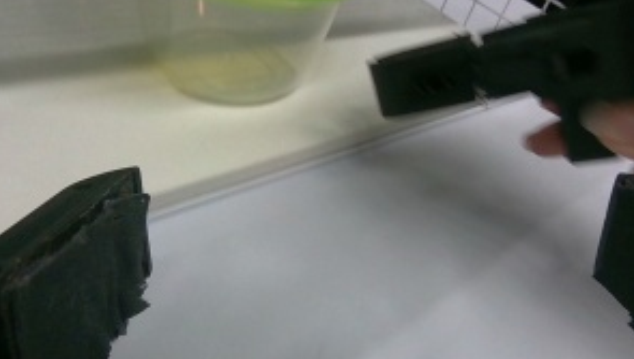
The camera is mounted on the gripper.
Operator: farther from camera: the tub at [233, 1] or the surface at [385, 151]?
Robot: the surface at [385, 151]
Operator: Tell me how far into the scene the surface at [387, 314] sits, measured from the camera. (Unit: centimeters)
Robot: around 17.4 cm
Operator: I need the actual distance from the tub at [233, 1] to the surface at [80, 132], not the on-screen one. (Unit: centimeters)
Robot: around 7.8 cm
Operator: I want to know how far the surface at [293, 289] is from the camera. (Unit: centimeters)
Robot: around 17.2 cm
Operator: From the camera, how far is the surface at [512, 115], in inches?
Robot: around 12.3 in
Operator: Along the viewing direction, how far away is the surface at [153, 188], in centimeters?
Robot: around 17.2 cm
